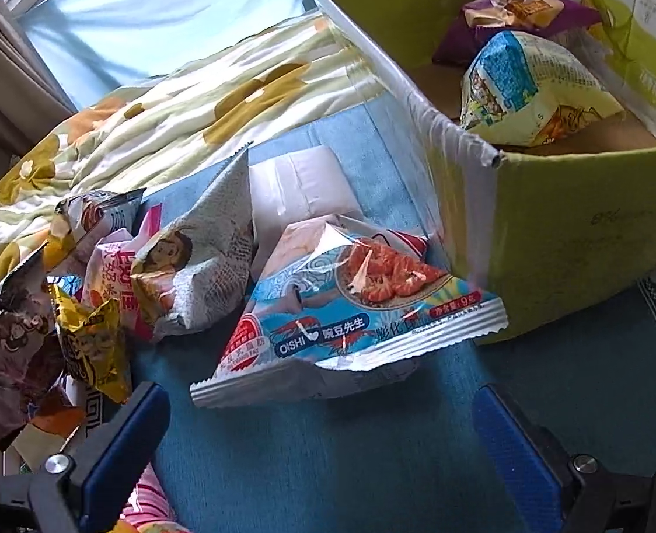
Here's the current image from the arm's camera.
how far past pixel (303, 83) is pixel (57, 167), depth-wise
A rough figure will do.
About 20 centimetres
